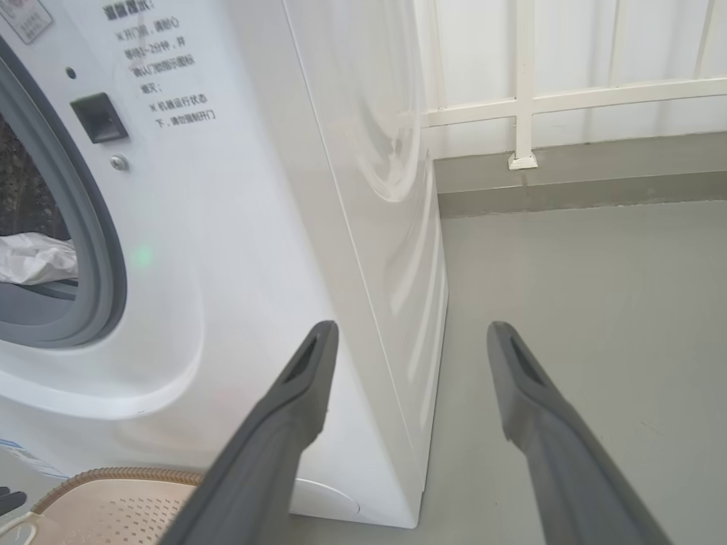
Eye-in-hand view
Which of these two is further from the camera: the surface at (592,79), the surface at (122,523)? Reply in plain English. Farther: the surface at (592,79)
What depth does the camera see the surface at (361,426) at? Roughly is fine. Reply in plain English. It's roughly 286 mm from the lens.
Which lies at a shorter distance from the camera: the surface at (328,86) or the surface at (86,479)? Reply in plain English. The surface at (328,86) is the nearer one.
